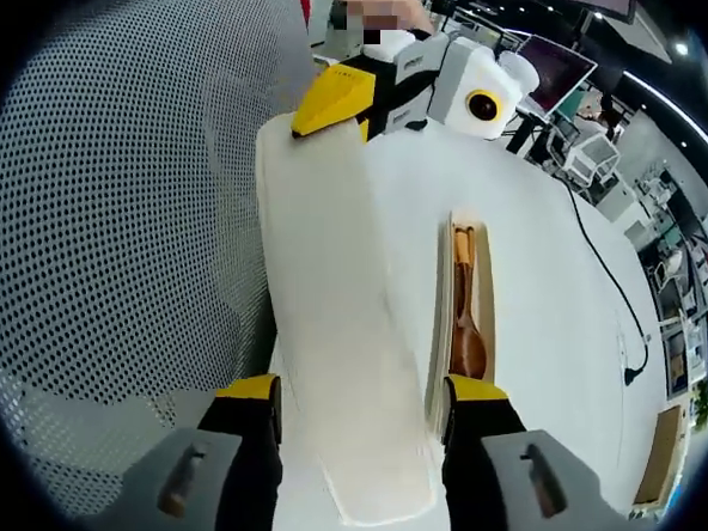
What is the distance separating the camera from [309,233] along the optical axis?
106 millimetres

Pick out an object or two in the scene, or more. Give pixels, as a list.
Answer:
- panel [343, 346]

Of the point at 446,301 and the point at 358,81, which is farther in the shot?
the point at 446,301

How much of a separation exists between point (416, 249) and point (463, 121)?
0.466 ft

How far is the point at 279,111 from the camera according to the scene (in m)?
0.199

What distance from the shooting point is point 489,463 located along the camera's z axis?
0.044 metres

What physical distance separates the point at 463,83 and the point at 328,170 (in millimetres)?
119

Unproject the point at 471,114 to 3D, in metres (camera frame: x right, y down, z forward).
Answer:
(0.085, -0.110, 0.146)

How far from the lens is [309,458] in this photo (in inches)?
5.66

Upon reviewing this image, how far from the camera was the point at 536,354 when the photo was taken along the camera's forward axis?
0.727 ft

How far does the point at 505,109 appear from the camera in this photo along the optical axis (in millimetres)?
127

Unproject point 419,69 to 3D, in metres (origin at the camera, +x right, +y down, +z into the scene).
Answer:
(0.042, -0.127, 0.124)

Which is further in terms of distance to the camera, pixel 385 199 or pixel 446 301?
pixel 385 199

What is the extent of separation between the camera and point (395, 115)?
15.2 centimetres

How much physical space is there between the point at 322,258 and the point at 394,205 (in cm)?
21.0

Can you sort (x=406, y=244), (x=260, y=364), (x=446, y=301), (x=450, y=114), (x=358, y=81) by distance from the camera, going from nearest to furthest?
(x=358, y=81), (x=450, y=114), (x=260, y=364), (x=446, y=301), (x=406, y=244)

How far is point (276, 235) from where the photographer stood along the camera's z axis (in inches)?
4.21

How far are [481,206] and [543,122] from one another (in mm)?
392
